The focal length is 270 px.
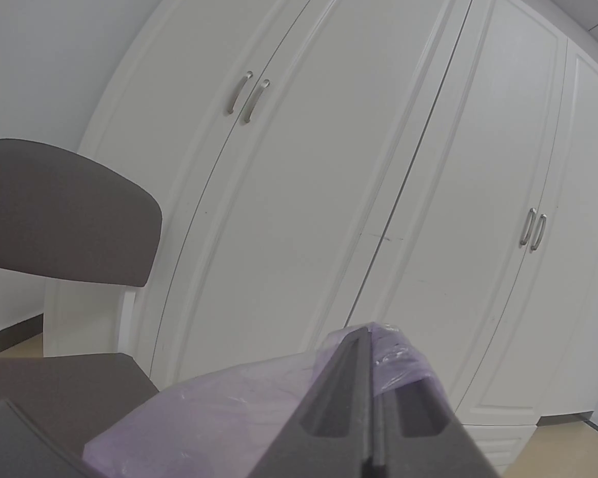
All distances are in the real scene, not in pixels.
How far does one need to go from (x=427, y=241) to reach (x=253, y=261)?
39.1 cm

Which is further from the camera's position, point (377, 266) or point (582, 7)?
point (582, 7)

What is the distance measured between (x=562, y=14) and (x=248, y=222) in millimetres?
2522

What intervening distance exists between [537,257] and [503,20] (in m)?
0.733

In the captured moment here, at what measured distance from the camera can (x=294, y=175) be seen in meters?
0.563

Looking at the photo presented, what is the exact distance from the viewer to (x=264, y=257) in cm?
58.6

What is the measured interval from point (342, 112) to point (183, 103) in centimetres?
37.1

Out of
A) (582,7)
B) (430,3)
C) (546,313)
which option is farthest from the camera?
(582,7)

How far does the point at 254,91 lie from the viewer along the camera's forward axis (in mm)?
547

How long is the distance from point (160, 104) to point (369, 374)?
0.705 m

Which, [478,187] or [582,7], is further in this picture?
[582,7]

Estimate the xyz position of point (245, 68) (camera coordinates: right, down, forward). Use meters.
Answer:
(-0.142, -0.383, 0.546)

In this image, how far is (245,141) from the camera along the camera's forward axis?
1.848 feet

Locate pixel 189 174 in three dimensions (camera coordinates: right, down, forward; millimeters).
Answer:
(-248, -136, 581)

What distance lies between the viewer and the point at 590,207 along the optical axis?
1.643 ft

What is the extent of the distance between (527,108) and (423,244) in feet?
1.648

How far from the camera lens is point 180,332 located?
0.623 m

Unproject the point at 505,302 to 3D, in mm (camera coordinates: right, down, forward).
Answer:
(526, 189, 558)

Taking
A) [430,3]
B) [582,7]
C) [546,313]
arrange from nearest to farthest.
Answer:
1. [430,3]
2. [546,313]
3. [582,7]

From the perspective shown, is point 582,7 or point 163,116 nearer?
point 163,116

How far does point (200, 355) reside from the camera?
626 millimetres

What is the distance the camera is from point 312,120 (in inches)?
21.53

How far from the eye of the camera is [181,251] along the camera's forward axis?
0.600 meters
